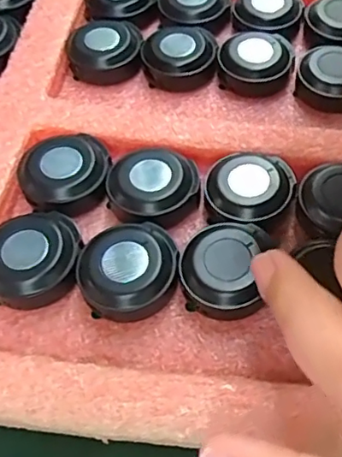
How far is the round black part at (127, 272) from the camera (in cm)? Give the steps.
Edge pixels: (76, 272), (177, 272)
True size ≈ 3.1 cm
Size in the image = 177 - 76 = 101 px
Focal length ≈ 560 px
Depth = focal length * true size / size in the image = 560 * 3.1 / 101 = 17.2 cm
